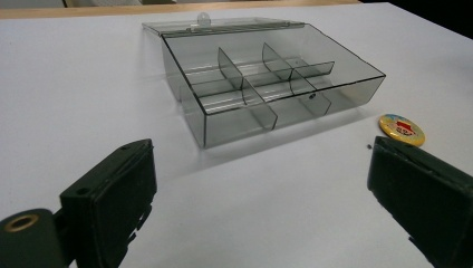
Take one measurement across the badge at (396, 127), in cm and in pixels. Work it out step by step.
Actual span ≈ 4.4 cm
Opposite edges: (378, 121), (424, 136)
Span in pixels = √((424 - 378)² + (136 - 121)²) = 48 px
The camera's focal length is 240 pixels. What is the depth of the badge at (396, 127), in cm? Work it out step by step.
Distance = focal length · actual span / span in pixels = 240 · 4.4 / 48 = 22.0 cm
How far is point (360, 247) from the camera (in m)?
0.15
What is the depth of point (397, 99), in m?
0.28
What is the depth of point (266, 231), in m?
0.15
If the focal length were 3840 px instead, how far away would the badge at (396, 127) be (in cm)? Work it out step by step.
Distance = focal length · actual span / span in pixels = 3840 · 4.4 / 48 = 352.0 cm
